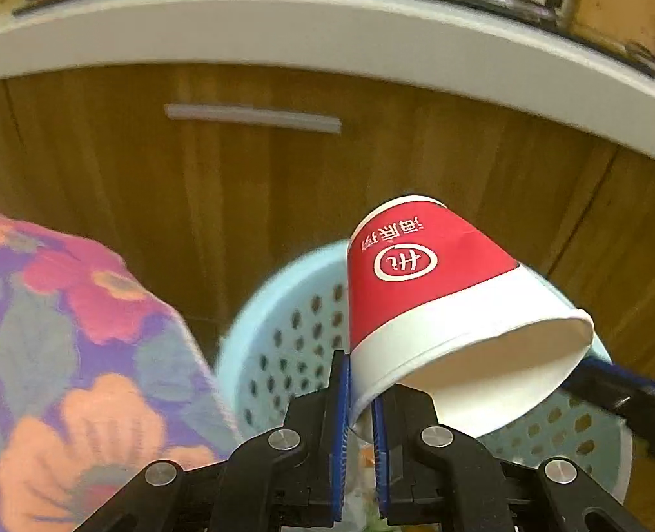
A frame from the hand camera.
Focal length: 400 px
[request] quick q: the surface at (439, 8) under 50cm from the cam? (yes/no)
[reply] yes
[request] what's the real distance the surface at (402, 463) to the surface at (232, 266)
(Unit: cm)
[reply] 38.1cm
[request] distance from camera to the surface at (370, 111), in cm?
[reply] 27.9cm
